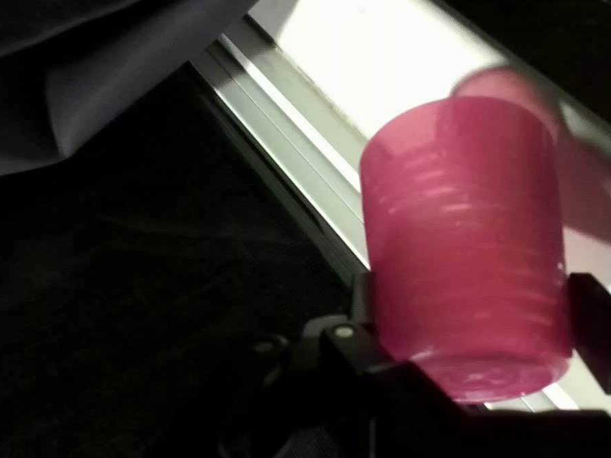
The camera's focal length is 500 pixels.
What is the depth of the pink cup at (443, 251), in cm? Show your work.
Actual size: about 6.0 cm
Edges: (370, 257), (561, 242)
Size in the image = sqrt((561 - 370)^2 + (257 - 242)^2) = 192 px
Depth = focal length * actual size / size in the image = 500 * 6.0 / 192 = 15.6 cm
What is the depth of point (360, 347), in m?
0.114
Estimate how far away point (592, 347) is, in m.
0.147
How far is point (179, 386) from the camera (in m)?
0.286
